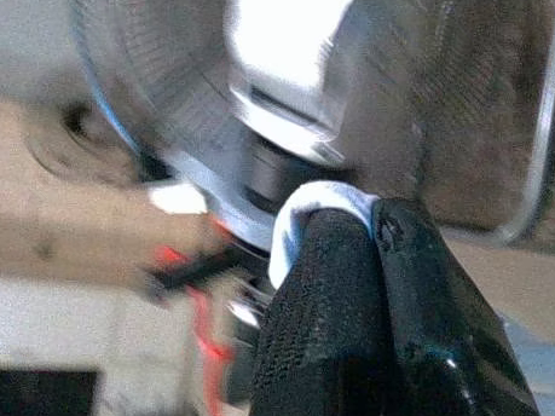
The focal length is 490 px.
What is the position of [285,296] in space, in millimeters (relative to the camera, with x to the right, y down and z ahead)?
(1, 12, 69)

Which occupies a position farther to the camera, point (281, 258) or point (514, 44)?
point (514, 44)

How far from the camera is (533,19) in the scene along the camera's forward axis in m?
0.608

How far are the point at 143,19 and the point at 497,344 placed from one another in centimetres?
43.7

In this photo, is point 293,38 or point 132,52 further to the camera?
point 132,52

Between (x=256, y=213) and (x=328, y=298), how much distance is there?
0.132 m

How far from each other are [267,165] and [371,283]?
0.428 ft

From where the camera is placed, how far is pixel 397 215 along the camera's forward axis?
0.080 m

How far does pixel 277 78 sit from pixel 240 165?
0.043m

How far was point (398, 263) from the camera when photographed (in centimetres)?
7.0

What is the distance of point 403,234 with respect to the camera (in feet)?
0.246

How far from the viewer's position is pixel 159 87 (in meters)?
0.455

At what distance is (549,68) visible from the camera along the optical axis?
0.570 metres

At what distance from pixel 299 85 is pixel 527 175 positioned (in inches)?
19.80

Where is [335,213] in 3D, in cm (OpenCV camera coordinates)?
(1.0, 0.1, 8.7)

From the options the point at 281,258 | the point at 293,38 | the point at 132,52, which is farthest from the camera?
the point at 132,52

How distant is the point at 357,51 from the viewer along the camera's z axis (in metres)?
0.165

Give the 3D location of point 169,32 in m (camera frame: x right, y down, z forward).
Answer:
(-0.098, -0.160, 0.442)

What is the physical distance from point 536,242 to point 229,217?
501 mm

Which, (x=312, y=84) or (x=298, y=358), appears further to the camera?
(x=312, y=84)

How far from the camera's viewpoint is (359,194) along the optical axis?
90 mm

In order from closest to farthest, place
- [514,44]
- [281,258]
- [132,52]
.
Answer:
[281,258]
[132,52]
[514,44]

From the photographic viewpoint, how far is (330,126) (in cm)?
18.1
